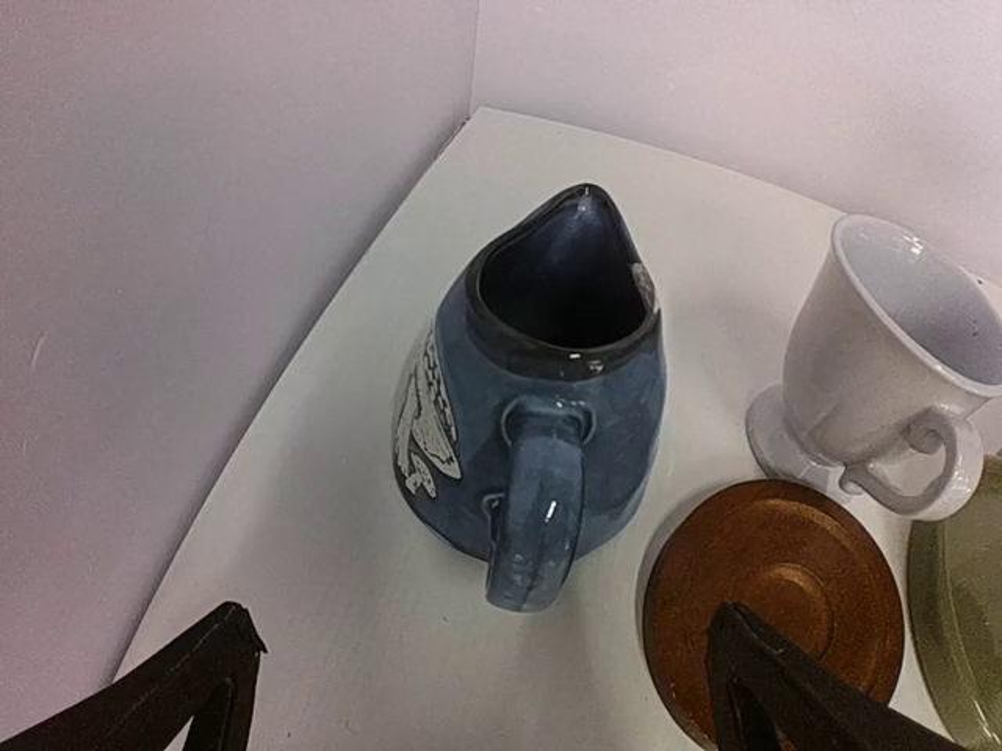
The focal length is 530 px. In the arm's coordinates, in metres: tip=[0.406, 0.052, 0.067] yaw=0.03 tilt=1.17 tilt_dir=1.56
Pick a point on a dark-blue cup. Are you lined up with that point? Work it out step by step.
Dark-blue cup: at (529, 402)
Where the gripper would land, going straight down: (463, 682)
Gap right in the image: about 0.010 m
Gap up in the image: about 0.051 m
Image right, in the arm's axes = (cos(yaw), sin(yaw)) = (cos(0.03), sin(0.03)) = (1.000, 0.030)
Image up, in the arm's axes = (-sin(yaw), cos(yaw)) = (-0.030, 1.000)
Move = gap right * image right + gap up * image up = 0.010 * (1.000, 0.030) + 0.051 * (-0.030, 1.000) = (0.008, 0.051) m
Goal = tip + move = (0.406, 0.052) + (0.008, 0.051) = (0.414, 0.103) m
Length of the move = sqrt(0.008^2 + 0.051^2) = 0.052 m
Lined up (within 0.02 m)? 0.052 >= 0.02, so no
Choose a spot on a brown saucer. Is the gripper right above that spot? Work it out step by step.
Brown saucer: at (771, 546)
Where the gripper would land, going straight down: (463, 682)
Gap right in the image: about 0.110 m
Gap up in the image: about 0.040 m
Image right, in the arm's axes = (cos(yaw), sin(yaw)) = (cos(0.03), sin(0.03)) = (1.000, 0.030)
Image up, in the arm's axes = (-sin(yaw), cos(yaw)) = (-0.030, 1.000)
Move = gap right * image right + gap up * image up = 0.110 * (1.000, 0.030) + 0.040 * (-0.030, 1.000) = (0.109, 0.043) m
Goal = tip + move = (0.406, 0.052) + (0.109, 0.043) = (0.515, 0.095) m
Length of the move = sqrt(0.109^2 + 0.043^2) = 0.117 m
Lined up (within 0.02 m)? 0.117 >= 0.02, so no
